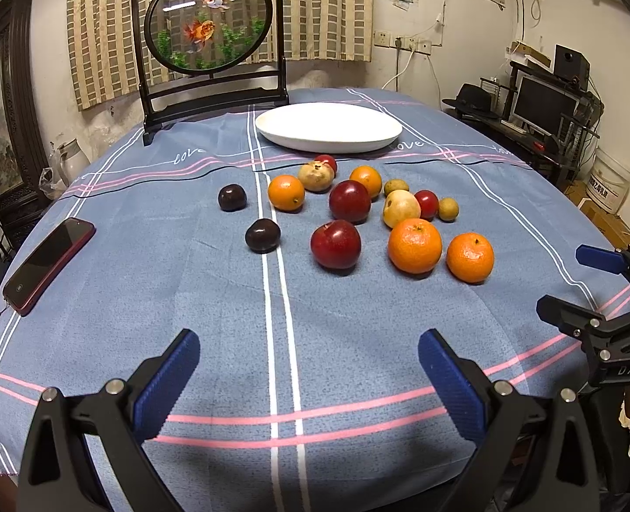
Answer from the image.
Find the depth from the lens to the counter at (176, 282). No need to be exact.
~20 cm
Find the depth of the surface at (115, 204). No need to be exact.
~30 cm
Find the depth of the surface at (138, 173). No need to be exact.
~35 cm
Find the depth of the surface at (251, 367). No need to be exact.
~15 cm
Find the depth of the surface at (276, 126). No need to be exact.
~46 cm
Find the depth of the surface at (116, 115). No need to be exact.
~94 cm
